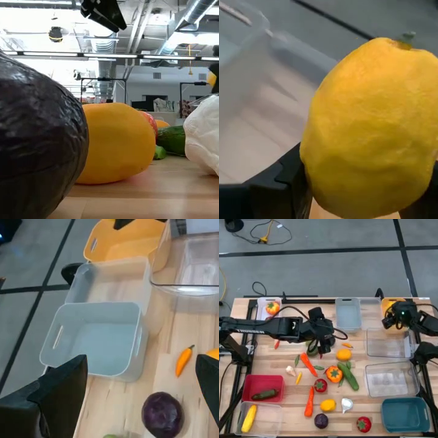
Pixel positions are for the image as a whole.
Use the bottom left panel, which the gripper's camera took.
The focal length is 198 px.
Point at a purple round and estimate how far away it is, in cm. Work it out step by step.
Location: (163, 413)
Opposite edges: (142, 414), (182, 414)
Size in pixels = 182 − 142 = 40 px
Real size ≈ 6.0 cm
Depth = focal length × real size / size in pixels = 198 × 6.0 / 40 = 29.7 cm
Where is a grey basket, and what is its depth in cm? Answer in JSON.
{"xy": [97, 337], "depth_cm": 45.8}
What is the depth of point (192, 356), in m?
0.357
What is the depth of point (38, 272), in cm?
226.5
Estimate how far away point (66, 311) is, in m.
0.441
